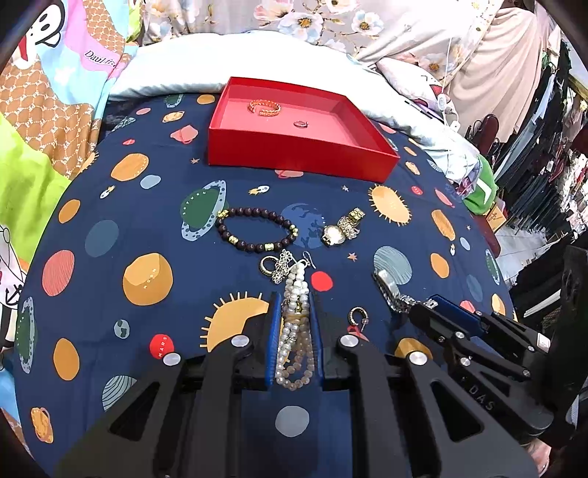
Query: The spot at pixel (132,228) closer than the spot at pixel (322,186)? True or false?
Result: True
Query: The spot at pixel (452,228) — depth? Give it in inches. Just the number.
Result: 12
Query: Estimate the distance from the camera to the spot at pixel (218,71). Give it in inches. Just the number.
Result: 15
